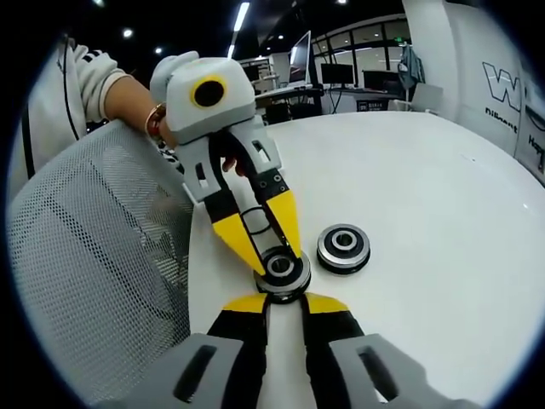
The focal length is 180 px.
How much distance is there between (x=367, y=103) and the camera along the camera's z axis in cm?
166.0

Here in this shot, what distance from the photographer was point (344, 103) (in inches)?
69.27

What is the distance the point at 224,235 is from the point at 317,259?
7.8 centimetres

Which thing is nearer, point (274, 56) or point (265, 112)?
point (265, 112)

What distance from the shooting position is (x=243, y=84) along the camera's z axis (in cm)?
11.6

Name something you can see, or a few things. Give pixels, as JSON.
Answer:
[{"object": "black rubber ring", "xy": [304, 273]}]

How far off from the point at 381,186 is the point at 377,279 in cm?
13.6

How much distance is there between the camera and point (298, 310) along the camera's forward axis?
0.374 ft

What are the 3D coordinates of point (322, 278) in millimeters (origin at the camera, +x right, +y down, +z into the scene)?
(33, 54, 131)

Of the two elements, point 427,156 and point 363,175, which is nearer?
point 363,175

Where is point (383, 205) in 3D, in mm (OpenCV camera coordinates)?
(117, -4, 181)

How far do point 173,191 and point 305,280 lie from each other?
230mm

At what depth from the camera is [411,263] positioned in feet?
0.392

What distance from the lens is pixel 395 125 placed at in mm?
429

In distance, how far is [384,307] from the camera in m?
0.100

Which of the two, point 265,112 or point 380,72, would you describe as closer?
point 380,72

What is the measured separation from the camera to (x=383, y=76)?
80.20 inches

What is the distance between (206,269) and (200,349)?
0.366ft
